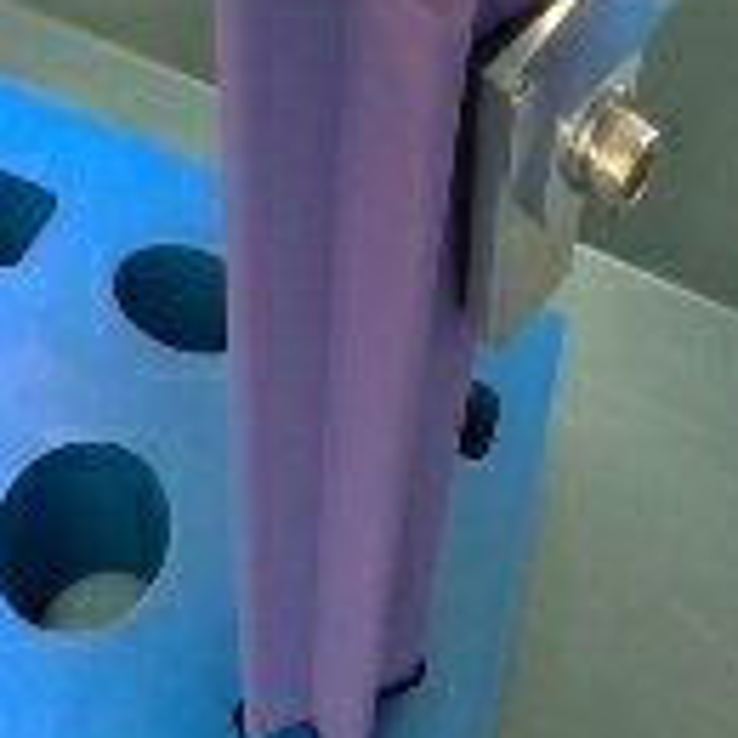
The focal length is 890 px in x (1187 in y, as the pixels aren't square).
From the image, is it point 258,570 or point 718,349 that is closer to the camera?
point 258,570

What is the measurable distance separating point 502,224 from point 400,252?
0.015 meters

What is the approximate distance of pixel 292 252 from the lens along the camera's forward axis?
128mm

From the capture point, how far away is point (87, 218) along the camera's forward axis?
27.5 cm

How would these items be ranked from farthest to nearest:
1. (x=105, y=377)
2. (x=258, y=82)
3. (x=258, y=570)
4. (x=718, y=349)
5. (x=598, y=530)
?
(x=718, y=349) → (x=598, y=530) → (x=105, y=377) → (x=258, y=570) → (x=258, y=82)

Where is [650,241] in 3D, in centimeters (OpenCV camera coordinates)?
(11.3, -3.9, 35.5)

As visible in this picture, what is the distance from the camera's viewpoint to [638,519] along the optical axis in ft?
0.978

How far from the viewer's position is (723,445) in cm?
31.8

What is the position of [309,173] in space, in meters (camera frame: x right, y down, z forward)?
(-0.008, -0.020, 0.121)

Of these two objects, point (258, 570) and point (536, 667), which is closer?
point (258, 570)

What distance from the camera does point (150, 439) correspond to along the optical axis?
0.236 m

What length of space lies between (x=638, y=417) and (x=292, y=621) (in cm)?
18.5

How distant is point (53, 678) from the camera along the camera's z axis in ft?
0.656

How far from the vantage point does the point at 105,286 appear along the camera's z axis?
10.29 inches

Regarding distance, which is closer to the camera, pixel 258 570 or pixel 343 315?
pixel 343 315

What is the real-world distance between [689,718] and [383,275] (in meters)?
0.189

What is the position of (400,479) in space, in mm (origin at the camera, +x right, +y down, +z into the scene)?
(5, 14, 148)

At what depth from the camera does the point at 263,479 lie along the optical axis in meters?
0.153

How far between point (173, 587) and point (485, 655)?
7.6cm

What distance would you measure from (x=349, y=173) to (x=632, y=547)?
20.4 cm

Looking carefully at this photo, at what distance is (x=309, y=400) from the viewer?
14.6 centimetres

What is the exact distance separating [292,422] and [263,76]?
1.96 inches

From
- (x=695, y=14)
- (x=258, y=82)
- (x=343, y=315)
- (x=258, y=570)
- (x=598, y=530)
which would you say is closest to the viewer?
(x=258, y=82)
